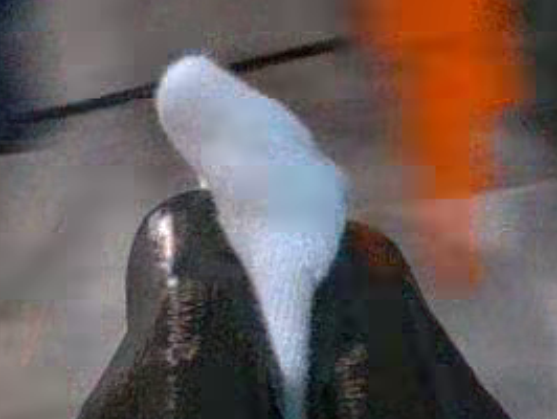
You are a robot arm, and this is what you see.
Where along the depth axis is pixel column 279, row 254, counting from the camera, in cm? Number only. 7.4
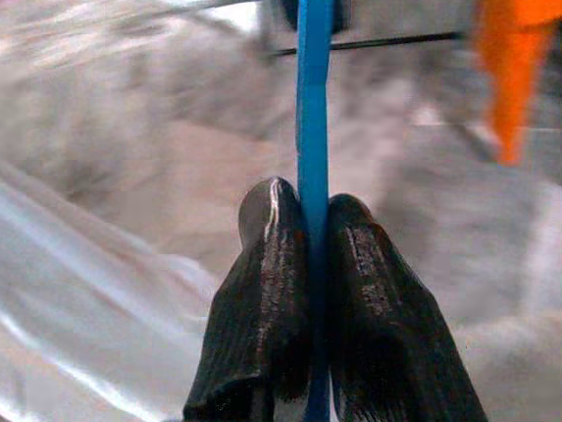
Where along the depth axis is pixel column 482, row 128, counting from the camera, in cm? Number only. 91.1
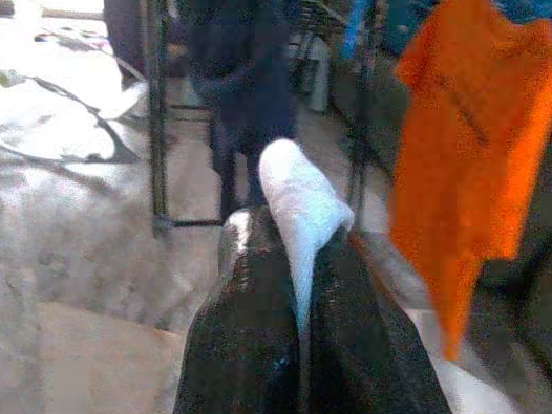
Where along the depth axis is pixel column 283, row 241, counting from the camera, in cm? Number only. 7.3
